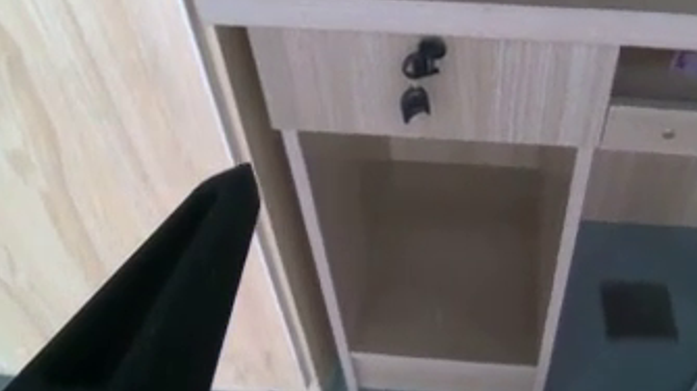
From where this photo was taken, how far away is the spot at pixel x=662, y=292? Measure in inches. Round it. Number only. 40
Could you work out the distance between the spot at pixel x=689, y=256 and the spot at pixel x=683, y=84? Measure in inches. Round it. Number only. 24
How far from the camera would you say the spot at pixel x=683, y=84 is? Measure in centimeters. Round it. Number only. 54
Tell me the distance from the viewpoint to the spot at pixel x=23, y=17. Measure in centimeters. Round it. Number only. 54
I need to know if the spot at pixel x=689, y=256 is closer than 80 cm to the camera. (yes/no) no
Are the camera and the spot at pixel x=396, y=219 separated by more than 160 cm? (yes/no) no
